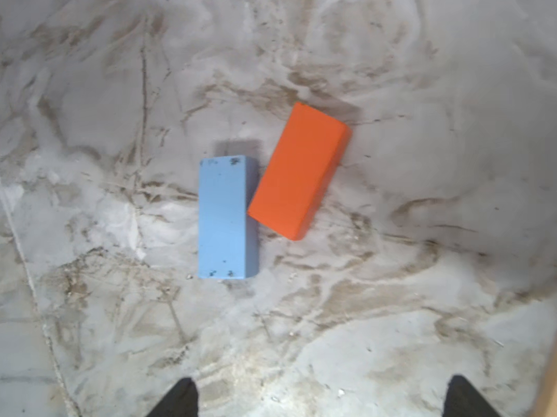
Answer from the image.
What is the maximum extent of the light blue block located at (227, 216)? 0.060m
